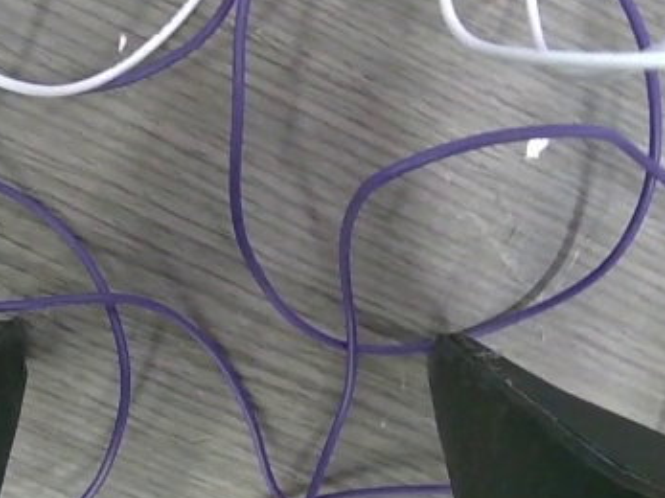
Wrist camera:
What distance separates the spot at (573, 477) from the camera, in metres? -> It's about 0.092 metres away.
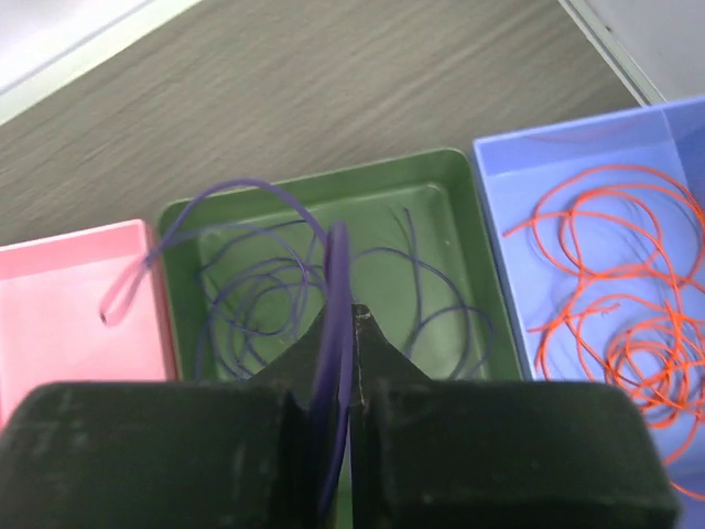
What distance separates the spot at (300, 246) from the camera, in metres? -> It's about 0.295 metres away.
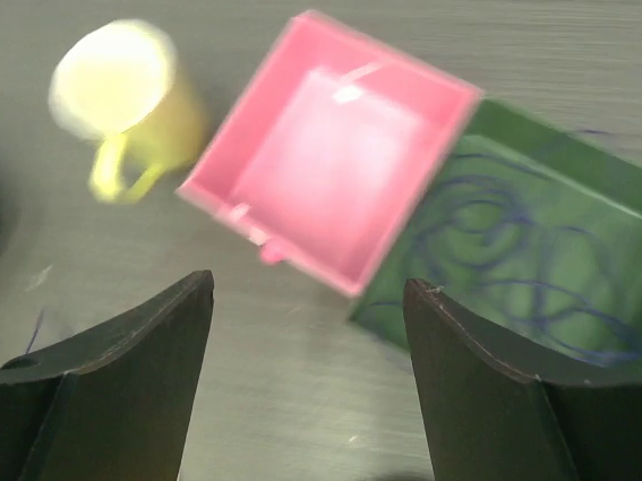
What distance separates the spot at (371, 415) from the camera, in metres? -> It's about 0.342 metres away.
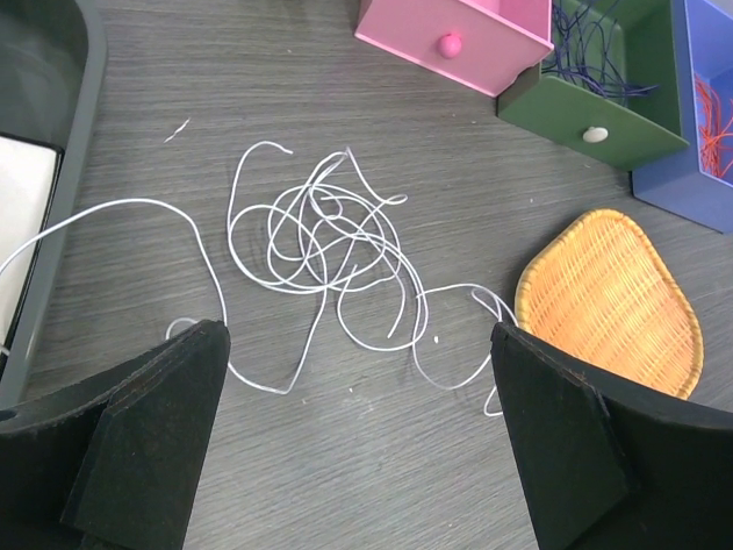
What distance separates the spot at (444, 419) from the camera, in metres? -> It's about 0.343 metres away.
